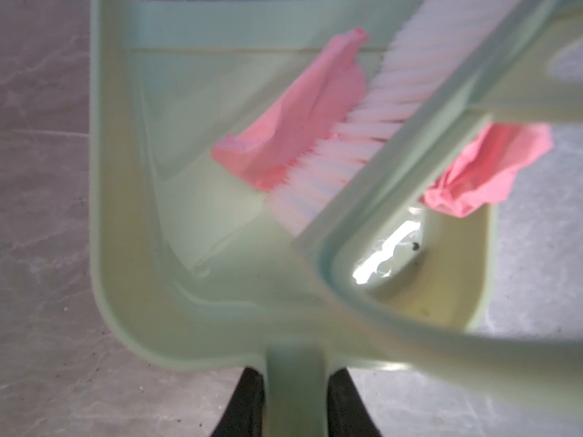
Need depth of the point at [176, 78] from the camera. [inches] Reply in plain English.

Along the camera's viewing axis, the point at [176, 78] is 3.7 in out.

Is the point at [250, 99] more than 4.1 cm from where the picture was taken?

Yes.

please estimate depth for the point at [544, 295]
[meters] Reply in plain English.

Relative to the camera, the point at [544, 295] sits at a depth of 0.092 m.

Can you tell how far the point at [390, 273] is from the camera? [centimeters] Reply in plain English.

The distance from the camera to the point at [390, 273] is 9.7 cm.

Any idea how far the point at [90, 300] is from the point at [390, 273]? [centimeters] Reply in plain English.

The 3D distance between the point at [90, 300] and the point at [390, 273] comes to 13.9 cm.

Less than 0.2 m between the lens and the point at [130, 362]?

Yes.

